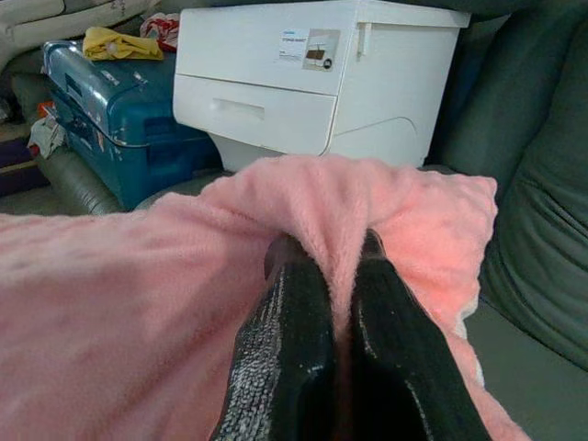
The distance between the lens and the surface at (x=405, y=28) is 0.528 m.
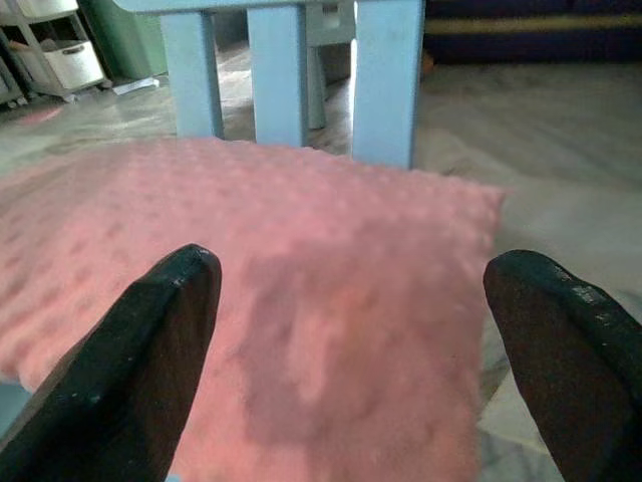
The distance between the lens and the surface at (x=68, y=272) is 0.200 m.
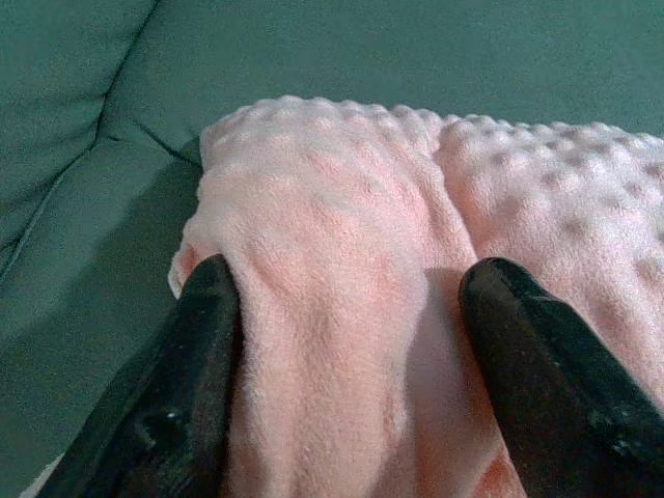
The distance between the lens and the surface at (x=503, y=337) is 0.080 m.
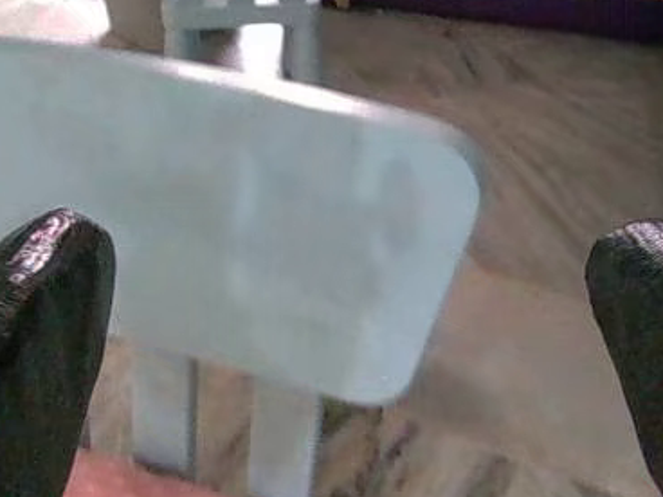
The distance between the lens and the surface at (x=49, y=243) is 0.087 m.
